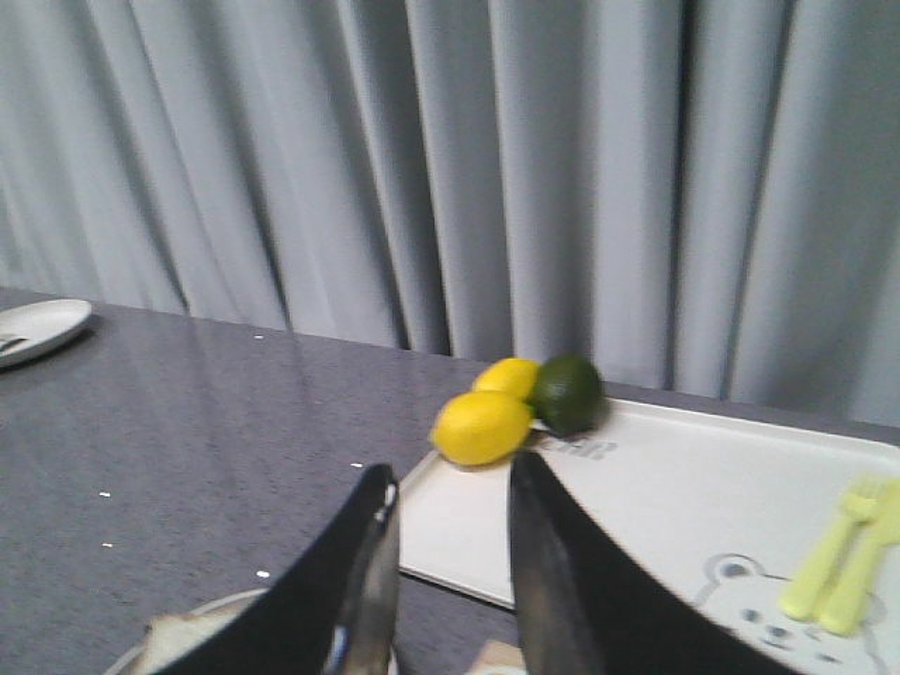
Weighing the tray at (720, 502) against the round white dish at (48, 324) for camera distance, the nearer is the tray.
To grasp the whole lemon at (483, 425), the gripper must open about 3 inches.
